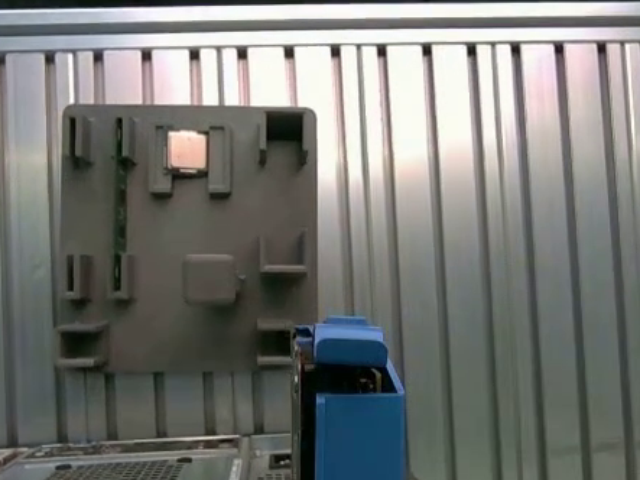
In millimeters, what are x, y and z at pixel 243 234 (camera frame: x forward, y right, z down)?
(464, -62, -3)

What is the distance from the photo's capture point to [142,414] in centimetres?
44.6

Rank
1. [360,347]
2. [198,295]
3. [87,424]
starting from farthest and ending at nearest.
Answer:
[87,424] → [198,295] → [360,347]

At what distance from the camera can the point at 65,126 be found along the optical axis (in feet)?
1.440

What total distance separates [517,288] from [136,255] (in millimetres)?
318

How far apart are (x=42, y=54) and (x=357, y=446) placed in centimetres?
46.6

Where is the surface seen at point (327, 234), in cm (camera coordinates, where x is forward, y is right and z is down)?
(47.8, 0.6, -0.3)

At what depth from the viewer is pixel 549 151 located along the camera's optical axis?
1.649 feet

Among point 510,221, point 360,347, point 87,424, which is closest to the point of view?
point 360,347

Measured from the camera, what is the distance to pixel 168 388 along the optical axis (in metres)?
0.451

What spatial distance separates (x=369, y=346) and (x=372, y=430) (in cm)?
2.0

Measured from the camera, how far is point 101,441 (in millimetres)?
440

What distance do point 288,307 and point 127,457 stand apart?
0.541ft

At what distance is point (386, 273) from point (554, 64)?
23.7cm

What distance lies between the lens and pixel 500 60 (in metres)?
0.509

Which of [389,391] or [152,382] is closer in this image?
[389,391]

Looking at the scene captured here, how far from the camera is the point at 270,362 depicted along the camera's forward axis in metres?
0.420

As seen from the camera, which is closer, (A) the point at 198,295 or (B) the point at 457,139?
(A) the point at 198,295

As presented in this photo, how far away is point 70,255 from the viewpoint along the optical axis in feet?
1.421

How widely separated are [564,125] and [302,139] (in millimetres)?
229

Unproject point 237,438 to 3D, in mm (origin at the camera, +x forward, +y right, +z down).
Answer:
(437, -65, 156)

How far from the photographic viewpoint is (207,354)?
45.2 centimetres

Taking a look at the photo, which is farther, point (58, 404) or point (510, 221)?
point (510, 221)
